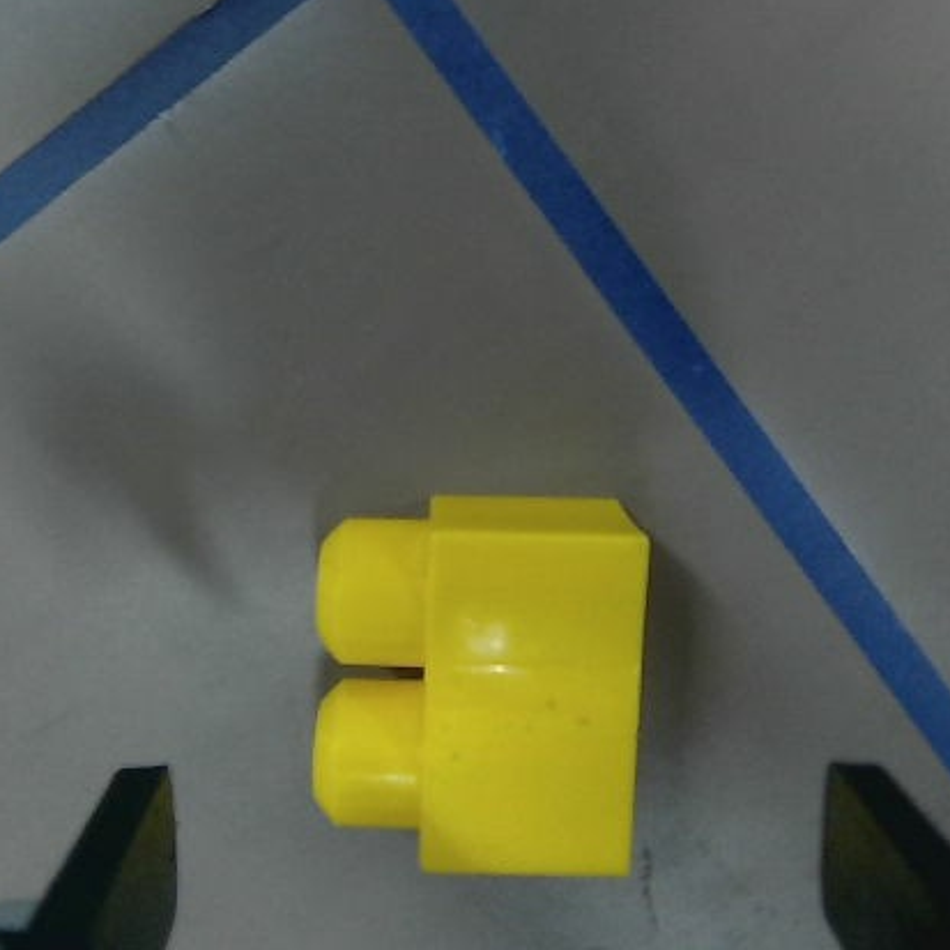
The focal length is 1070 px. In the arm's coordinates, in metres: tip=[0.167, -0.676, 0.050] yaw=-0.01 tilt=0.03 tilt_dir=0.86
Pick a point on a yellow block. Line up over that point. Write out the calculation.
Yellow block: at (500, 755)
Spot straight below the gripper: (491, 716)
Error right in the picture: about 0.001 m
Error up in the picture: about -0.007 m
Picture right, in the arm's axes = (cos(yaw), sin(yaw)) = (cos(-0.01), sin(-0.01)) = (1.000, -0.010)
Picture up, in the arm's axes = (-sin(yaw), cos(yaw)) = (0.010, 1.000)
Move = error right * picture right + error up * picture up = 0.001 * (1.000, -0.010) + (-0.007) * (0.010, 1.000) = (0.001, -0.007) m
Target = tip + move = (0.167, -0.676) + (0.001, -0.007) = (0.168, -0.683) m
Distance to move = sqrt(0.001^2 + (-0.007)^2) = 0.007 m
Already lined up (within 0.02 m)? 0.007 < 0.02, so yes
